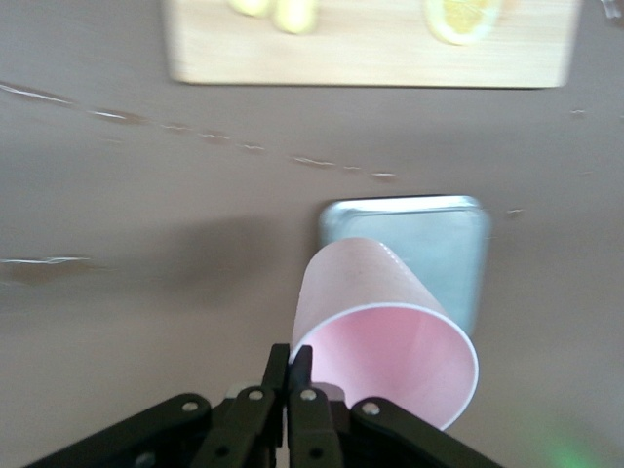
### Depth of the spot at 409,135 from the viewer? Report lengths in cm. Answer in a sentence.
In this image, the depth of the spot at 409,135 is roughly 33.9 cm.

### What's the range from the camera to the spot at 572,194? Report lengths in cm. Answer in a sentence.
In this image, the depth of the spot at 572,194 is roughly 39.6 cm.

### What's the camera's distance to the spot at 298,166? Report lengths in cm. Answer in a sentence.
From where the picture was taken, the spot at 298,166 is about 32.8 cm away.

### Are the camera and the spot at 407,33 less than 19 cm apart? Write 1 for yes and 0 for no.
0

